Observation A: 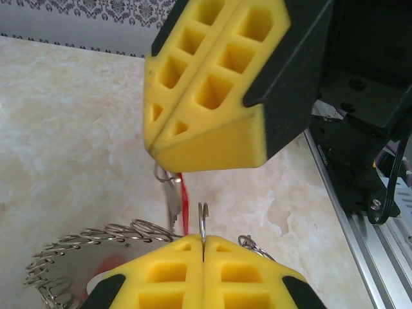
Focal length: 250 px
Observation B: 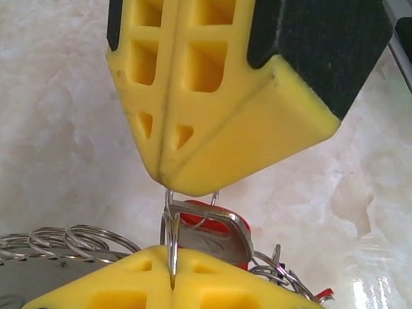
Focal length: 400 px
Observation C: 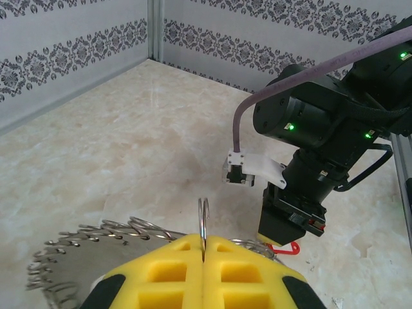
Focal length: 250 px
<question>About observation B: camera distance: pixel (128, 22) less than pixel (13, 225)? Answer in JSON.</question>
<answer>{"result": true}</answer>
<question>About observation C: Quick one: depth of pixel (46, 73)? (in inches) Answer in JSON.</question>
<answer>{"result_in": 21.2}</answer>
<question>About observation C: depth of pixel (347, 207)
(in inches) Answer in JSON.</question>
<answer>{"result_in": 17.1}</answer>
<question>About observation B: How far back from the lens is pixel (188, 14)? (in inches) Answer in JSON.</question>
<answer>{"result_in": 3.1}</answer>
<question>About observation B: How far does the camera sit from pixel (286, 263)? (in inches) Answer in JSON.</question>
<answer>{"result_in": 9.9}</answer>
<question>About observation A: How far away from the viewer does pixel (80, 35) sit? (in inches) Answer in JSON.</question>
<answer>{"result_in": 22.7}</answer>
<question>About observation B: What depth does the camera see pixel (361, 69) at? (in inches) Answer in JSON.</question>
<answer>{"result_in": 3.7}</answer>
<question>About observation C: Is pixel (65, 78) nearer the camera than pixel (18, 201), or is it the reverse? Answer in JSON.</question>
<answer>{"result": "pixel (18, 201)"}</answer>
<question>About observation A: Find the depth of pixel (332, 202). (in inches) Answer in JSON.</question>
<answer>{"result_in": 12.4}</answer>
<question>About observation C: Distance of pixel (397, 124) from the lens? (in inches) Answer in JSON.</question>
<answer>{"result_in": 8.5}</answer>
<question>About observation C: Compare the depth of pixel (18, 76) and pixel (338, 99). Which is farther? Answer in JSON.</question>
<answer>{"result": "pixel (18, 76)"}</answer>
